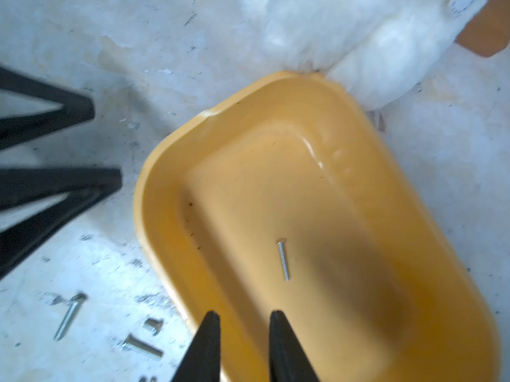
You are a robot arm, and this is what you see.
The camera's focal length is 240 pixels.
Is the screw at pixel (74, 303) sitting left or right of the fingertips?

left

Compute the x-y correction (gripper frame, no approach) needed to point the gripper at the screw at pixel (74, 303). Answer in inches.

5.2 inches left; 3.1 inches down

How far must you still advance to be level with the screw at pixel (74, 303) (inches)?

around 2.9 inches

